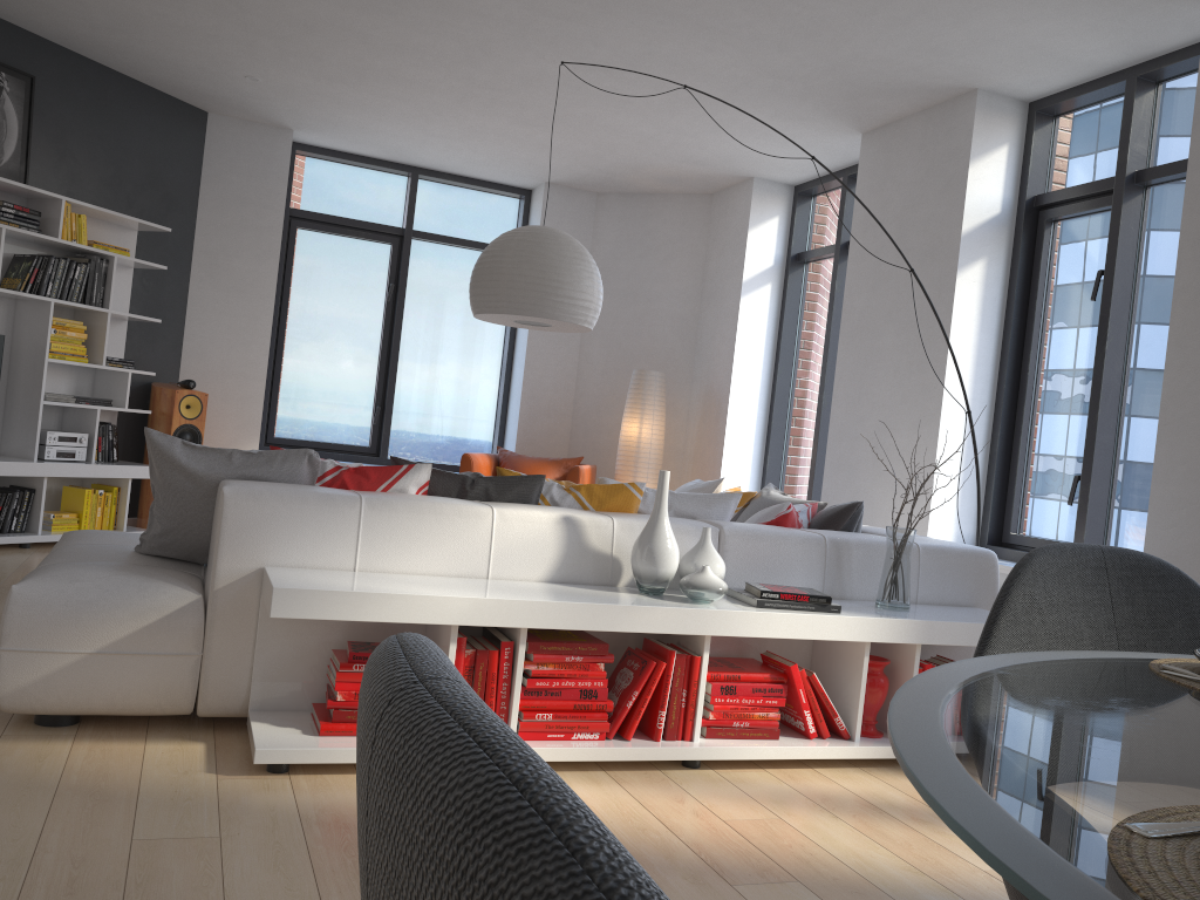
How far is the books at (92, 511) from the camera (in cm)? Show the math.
Edge pixels: (94, 493), (90, 529)
Physical span ≈ 22.5 cm
Span in the image = √((94 - 90)² + (529 - 493)²) = 36 px
Focal length ≈ 1040 px
Distance = focal length × physical span / span in the image = 1040 × 22.5 / 36 = 650.0 cm
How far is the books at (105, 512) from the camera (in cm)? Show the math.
Edge pixels: (109, 492), (103, 529)
Physical span ≈ 23.7 cm
Span in the image = √((109 - 103)² + (529 - 492)²) = 37 px
Distance = focal length × physical span / span in the image = 1040 × 23.7 / 37 = 666.2 cm
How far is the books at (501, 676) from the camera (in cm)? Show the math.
Edge pixels: (491, 628), (504, 721)
Physical span ≈ 27.7 cm
Span in the image = √((504 - 491)² + (721 - 628)²) = 94 px
Distance = focal length × physical span / span in the image = 1040 × 27.7 / 94 = 306.5 cm
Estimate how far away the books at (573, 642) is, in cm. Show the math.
Edge pixels: (526, 641), (608, 644)
Physical span ≈ 24.7 cm
Span in the image = √((608 - 526)² + (644 - 641)²) = 82 px
Distance = focal length × physical span / span in the image = 1040 × 24.7 / 82 = 313.3 cm
